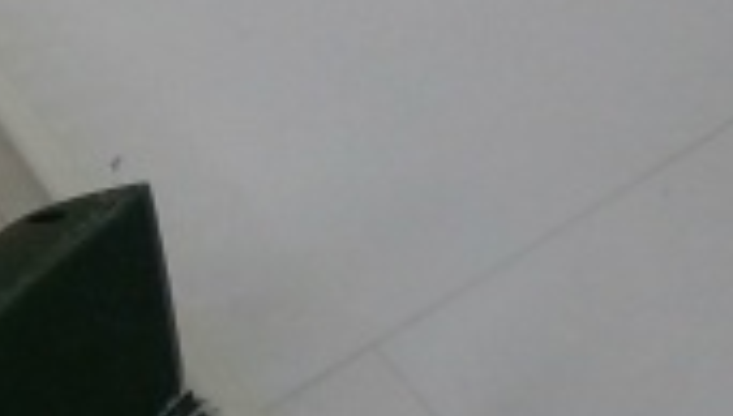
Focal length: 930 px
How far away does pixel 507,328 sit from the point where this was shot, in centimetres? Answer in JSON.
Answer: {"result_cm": 22.8}
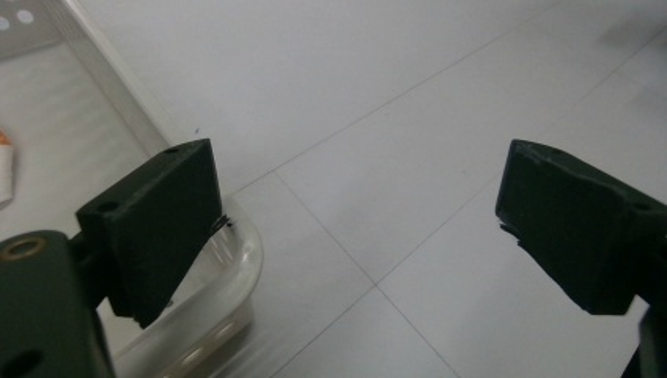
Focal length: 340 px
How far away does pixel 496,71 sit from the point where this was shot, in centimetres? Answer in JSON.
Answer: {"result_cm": 28.8}
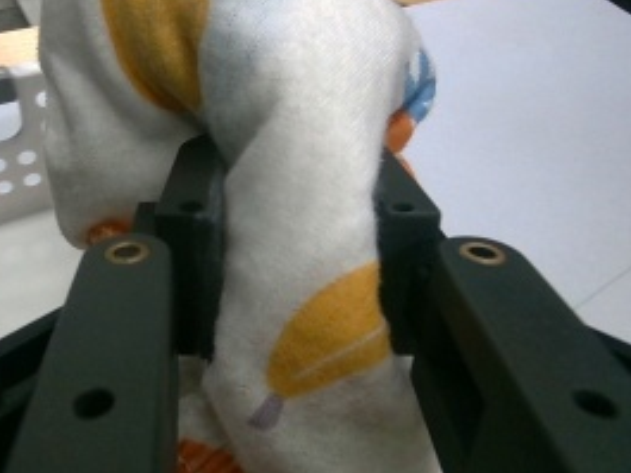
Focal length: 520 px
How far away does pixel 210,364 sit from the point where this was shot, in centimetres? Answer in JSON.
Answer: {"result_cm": 8.8}
